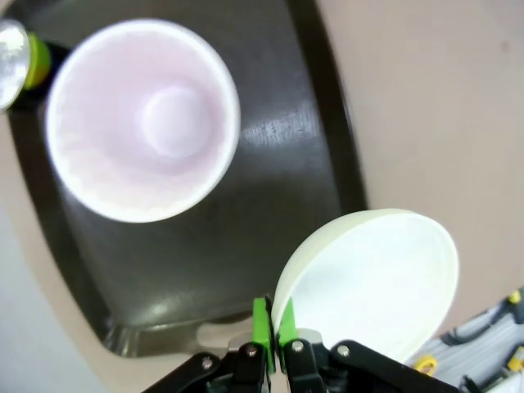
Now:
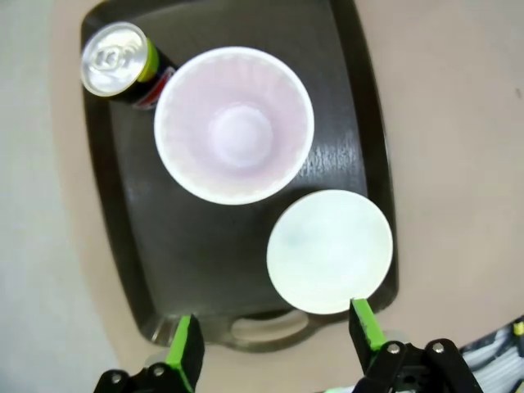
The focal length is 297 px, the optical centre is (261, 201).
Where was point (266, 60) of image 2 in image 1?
[163, 34]
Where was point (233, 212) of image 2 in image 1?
hidden
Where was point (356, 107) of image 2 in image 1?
[311, 72]
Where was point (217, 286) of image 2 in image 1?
[174, 291]
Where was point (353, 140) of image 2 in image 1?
[311, 112]
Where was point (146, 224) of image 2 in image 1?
[89, 233]
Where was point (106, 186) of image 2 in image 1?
[41, 198]
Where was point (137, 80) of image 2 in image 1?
[24, 88]
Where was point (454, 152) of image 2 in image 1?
[435, 117]
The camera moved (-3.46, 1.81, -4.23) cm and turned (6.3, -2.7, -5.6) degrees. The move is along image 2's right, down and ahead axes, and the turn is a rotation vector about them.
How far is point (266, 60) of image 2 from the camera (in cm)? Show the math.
Match in image 1: (163, 34)
Lens distortion: too large to triangulate
Estimated depth ≈ 16.9 cm
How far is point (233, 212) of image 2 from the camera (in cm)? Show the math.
Match in image 1: hidden, so can't triangulate
Estimated depth ≈ 29.2 cm
